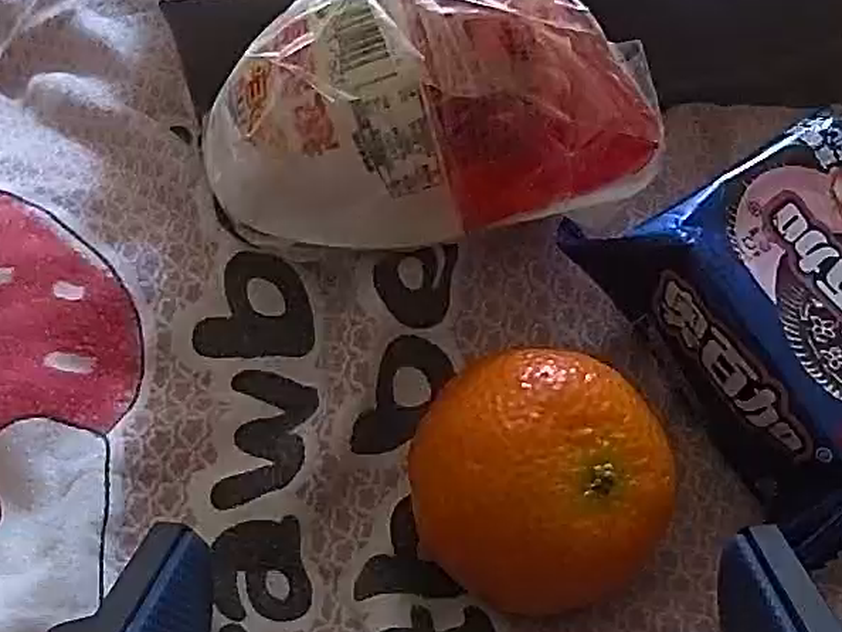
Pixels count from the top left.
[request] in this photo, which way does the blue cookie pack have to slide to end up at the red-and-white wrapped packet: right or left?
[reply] Left.
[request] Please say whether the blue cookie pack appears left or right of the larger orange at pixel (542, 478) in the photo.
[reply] Right.
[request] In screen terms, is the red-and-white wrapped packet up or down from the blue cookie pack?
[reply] Up.
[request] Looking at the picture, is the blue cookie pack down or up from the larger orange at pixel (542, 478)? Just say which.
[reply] Up.
